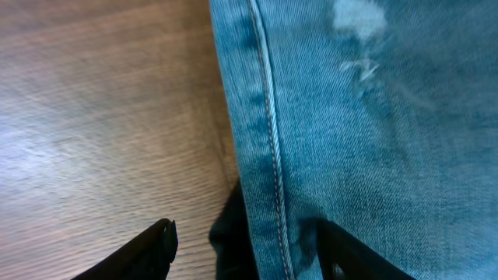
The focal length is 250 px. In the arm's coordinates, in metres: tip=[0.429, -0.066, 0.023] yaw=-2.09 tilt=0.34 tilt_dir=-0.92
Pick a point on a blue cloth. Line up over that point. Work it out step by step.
Blue cloth: pixel (360, 77)
Where the gripper would land: (246, 231)
Gap right in the image ≈ 0.045 m
Gap up in the image ≈ 0.059 m
Image right, in the arm's axes = (cos(yaw), sin(yaw)) = (cos(-2.09), sin(-2.09)) = (-0.496, -0.868)
Image up, in the arm's axes = (-sin(yaw), cos(yaw)) = (0.868, -0.496)
Move = gap right * image right + gap up * image up = 0.045 * (-0.496, -0.868) + 0.059 * (0.868, -0.496) = (0.029, -0.068) m
New position = tip + move = (0.429, -0.066) + (0.029, -0.068) = (0.458, -0.134) m
Distance to move = sqrt(0.029^2 + (-0.068)^2) = 0.074 m
Lined up already (within 0.02 m)? 0.074 >= 0.02, so no
